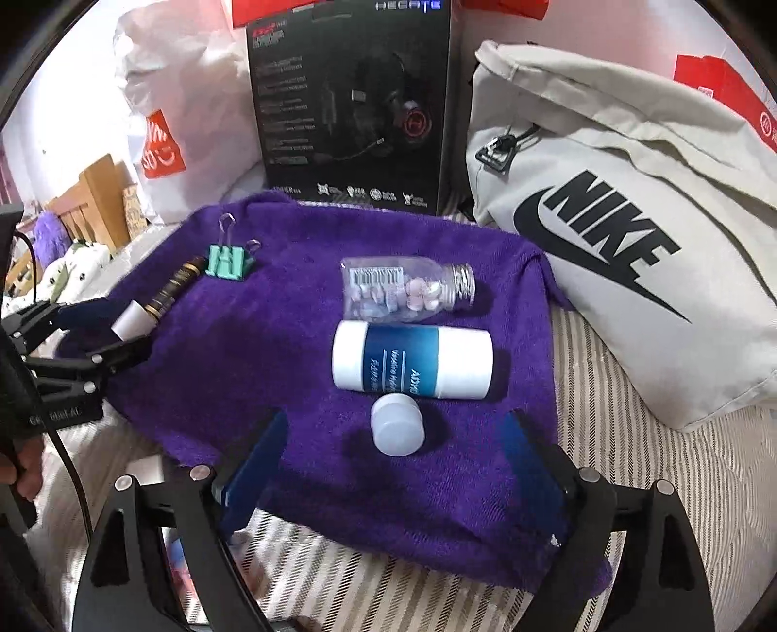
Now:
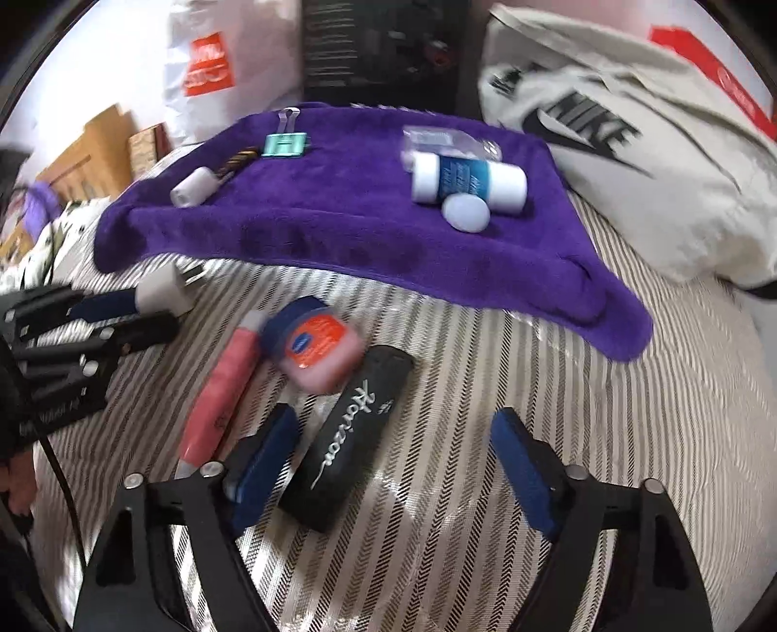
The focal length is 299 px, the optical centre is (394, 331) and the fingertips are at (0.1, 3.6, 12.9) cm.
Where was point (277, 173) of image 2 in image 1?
[212, 310]
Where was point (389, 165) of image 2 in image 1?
[332, 304]
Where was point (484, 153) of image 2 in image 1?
[450, 287]
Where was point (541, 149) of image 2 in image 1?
[535, 266]
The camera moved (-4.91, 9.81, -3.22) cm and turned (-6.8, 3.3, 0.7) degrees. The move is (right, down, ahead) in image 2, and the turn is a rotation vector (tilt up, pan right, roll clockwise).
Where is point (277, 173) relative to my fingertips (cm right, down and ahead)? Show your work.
In image 1: (212, 310)
Lens distortion: too large to triangulate
Estimated depth ≈ 21.9 cm
Right of the camera ≈ -10.2 cm
Down from the camera ≈ -13.6 cm
From the fingertips = (right, down, depth) - fingertips = (-10.2, -13.6, 21.9) - (0.1, 3.6, 12.9) = (-10.3, -17.2, 9.0) cm
Between the fingers? no
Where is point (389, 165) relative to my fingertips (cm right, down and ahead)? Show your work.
In image 1: (332, 304)
Lens distortion: too large to triangulate
Estimated depth ≈ 22.5 cm
Right of the camera ≈ -0.5 cm
Down from the camera ≈ -14.0 cm
From the fingertips = (right, down, depth) - fingertips = (-0.5, -14.0, 22.5) - (0.1, 3.6, 12.9) = (-0.6, -17.6, 9.6) cm
Between the fingers? no
